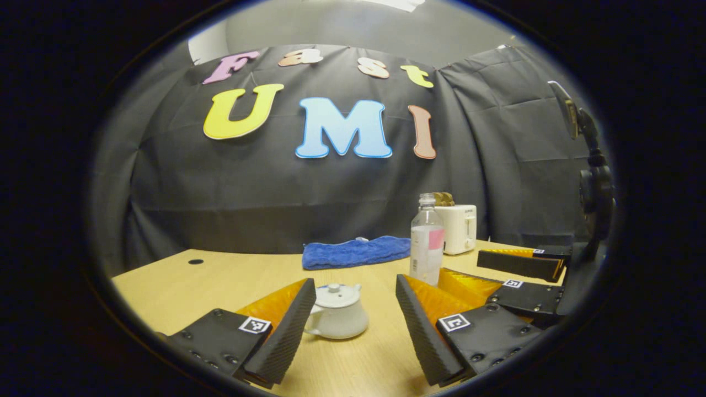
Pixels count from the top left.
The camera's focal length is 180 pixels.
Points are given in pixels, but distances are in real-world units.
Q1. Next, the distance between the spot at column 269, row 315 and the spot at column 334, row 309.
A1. approximately 109 mm

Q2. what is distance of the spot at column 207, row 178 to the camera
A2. approximately 502 mm

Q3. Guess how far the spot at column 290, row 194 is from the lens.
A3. approximately 593 mm

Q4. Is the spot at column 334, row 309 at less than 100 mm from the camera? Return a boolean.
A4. false

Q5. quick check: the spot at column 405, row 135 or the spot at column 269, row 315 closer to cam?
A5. the spot at column 269, row 315

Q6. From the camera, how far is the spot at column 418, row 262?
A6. approximately 283 mm

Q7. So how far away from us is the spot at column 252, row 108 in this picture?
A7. approximately 531 mm

